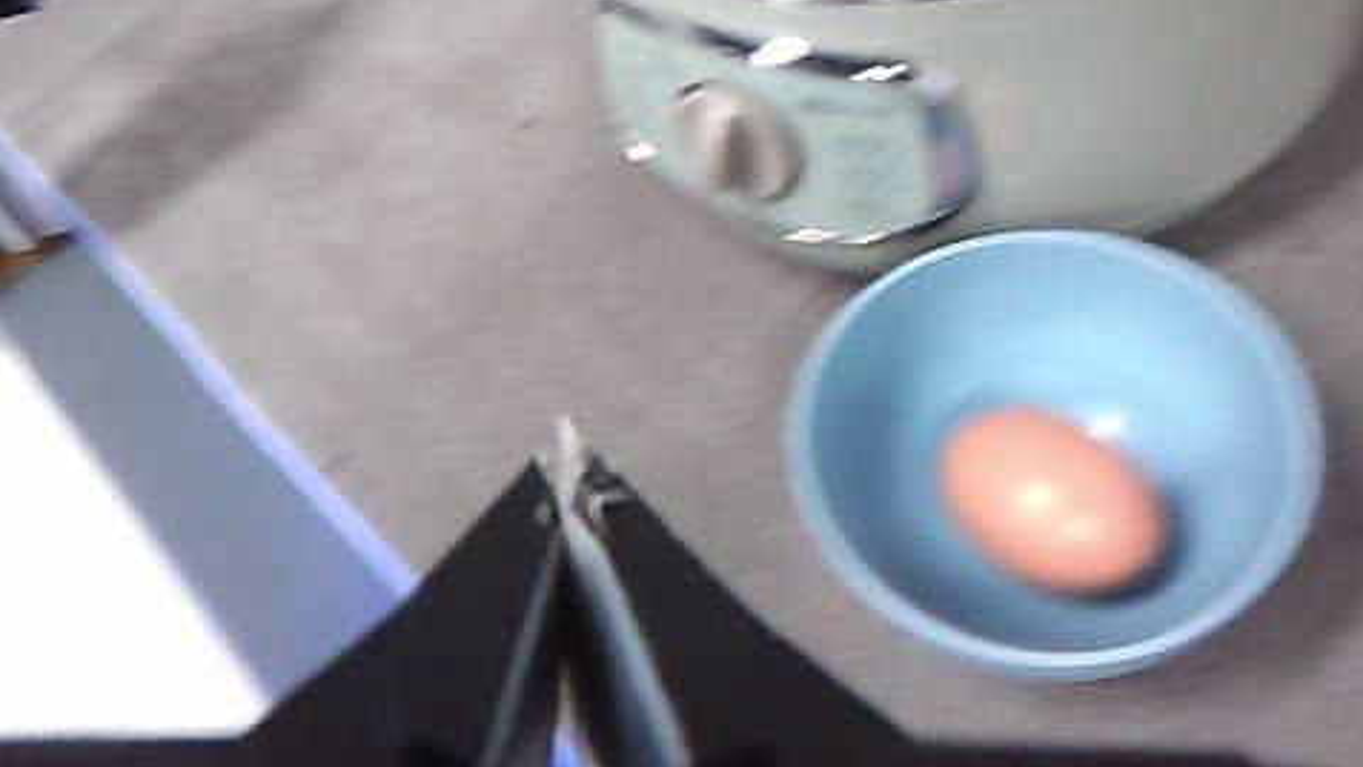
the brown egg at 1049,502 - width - 4.0 cm
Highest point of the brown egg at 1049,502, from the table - 3.5 cm
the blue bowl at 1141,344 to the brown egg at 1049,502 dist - 5.8 cm
